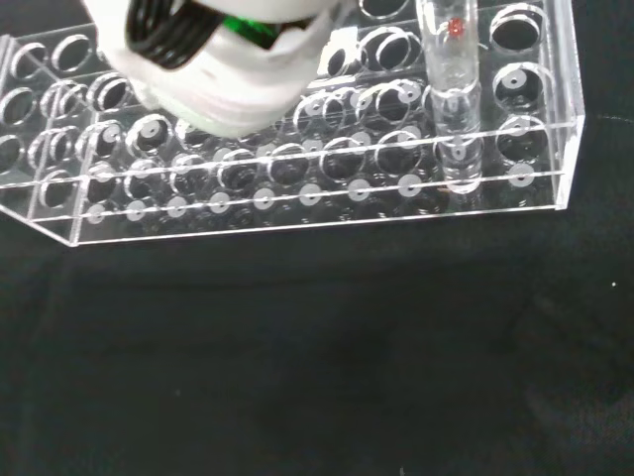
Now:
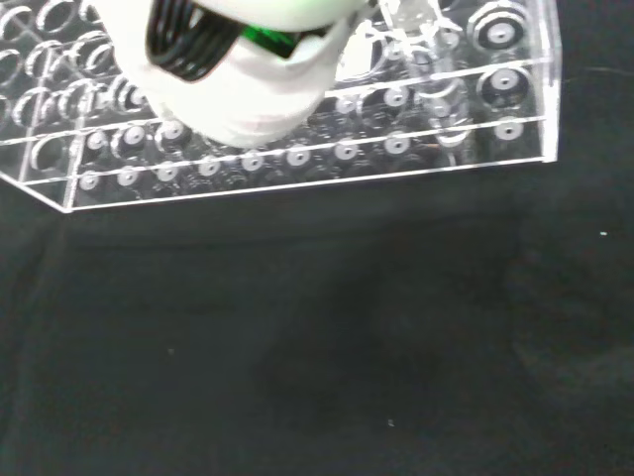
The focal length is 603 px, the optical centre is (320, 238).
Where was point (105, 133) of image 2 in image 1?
[116, 170]
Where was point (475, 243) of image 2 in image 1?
[486, 290]
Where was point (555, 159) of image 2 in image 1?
[567, 207]
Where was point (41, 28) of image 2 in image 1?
[56, 66]
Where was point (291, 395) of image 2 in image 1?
[302, 440]
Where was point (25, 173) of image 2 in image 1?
[33, 209]
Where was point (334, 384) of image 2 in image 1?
[345, 430]
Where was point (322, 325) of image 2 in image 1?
[333, 369]
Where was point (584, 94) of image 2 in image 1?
[594, 144]
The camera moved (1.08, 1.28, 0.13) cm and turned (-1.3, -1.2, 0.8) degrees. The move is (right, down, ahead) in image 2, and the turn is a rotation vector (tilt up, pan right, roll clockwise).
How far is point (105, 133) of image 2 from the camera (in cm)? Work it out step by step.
Match in image 1: (116, 170)
Lens distortion: small
Without the rotation = (116, 170) rotated by (1.3, 1.2, -0.8) degrees = (128, 159)
Disparity in y = 159 - 133 = 26 px
Pixels from centre = 159 - 238 = -79 px
Depth = (focal length * move down - pixels from centre * move ahead) / disparity = (603 * 1.28 - (-79) * 0.13) / 26 = (771.84 - (-10.27)) / 26 = 782.11 / 26 = 30.1 cm
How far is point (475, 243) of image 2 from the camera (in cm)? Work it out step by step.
Match in image 1: (486, 290)
Lens distortion: small
Without the rotation = (486, 290) rotated by (1.3, 1.2, -0.8) degrees = (500, 274)
Disparity in y = 274 - 243 = 31 px
Pixels from centre = 274 - 238 = 36 px
Depth = (focal length * move down - pixels from centre * move ahead) / disparity = (603 * 1.28 - 36 * 0.13) / 31 = (771.84 - 4.68) / 31 = 767.16 / 31 = 24.7 cm
